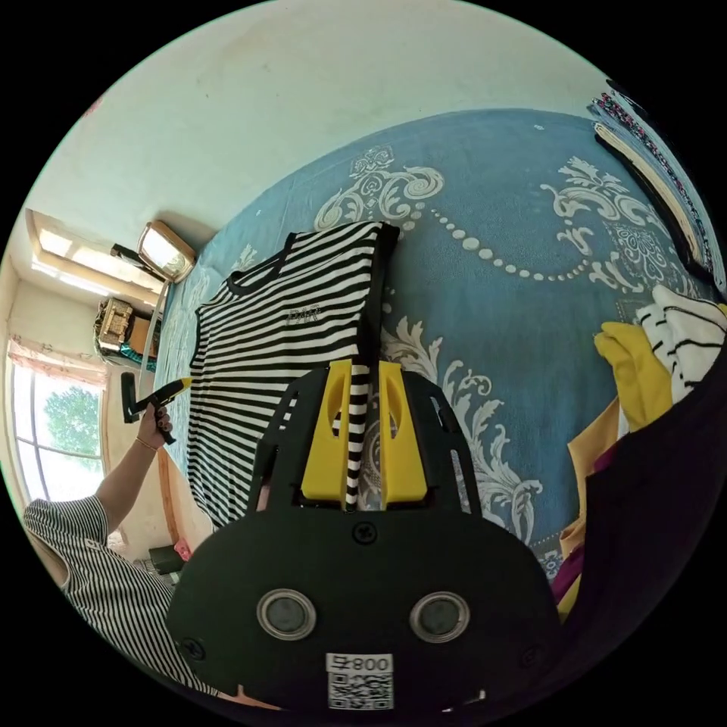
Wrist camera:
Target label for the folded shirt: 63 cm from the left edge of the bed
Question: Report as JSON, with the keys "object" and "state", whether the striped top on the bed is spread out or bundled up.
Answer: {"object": "striped top", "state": "spread out"}

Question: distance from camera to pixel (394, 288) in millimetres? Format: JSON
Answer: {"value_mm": 253}

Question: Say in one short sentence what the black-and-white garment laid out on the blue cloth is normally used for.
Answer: It is worn as clothing on the upper body.

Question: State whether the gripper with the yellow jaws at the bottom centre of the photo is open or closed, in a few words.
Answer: Slightly open

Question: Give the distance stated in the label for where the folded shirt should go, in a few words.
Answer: 63 cm

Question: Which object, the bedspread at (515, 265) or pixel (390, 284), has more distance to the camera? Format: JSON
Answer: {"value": "pixel (390, 284)"}

